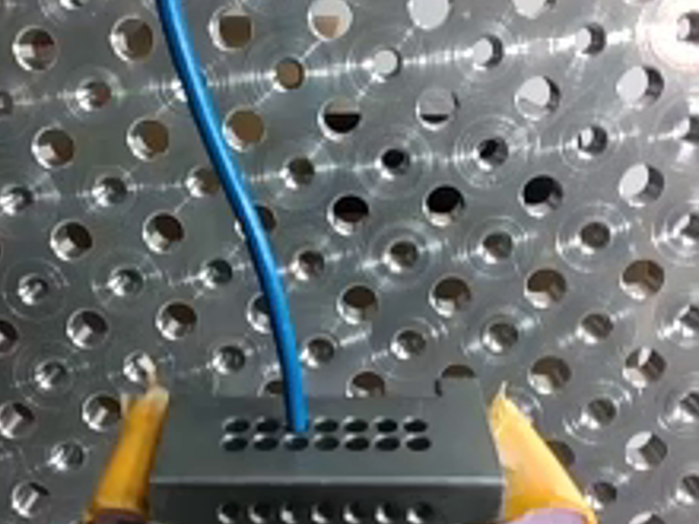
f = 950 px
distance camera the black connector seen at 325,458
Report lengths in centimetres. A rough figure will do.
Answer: Its depth is about 11 cm.
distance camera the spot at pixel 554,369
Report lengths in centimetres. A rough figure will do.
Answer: Its depth is about 21 cm.
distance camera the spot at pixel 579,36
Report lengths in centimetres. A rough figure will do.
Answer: Its depth is about 20 cm.
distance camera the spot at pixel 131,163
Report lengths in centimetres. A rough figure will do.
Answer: Its depth is about 20 cm.
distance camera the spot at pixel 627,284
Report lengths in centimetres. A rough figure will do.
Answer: Its depth is about 21 cm.
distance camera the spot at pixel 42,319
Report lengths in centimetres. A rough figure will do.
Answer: Its depth is about 21 cm.
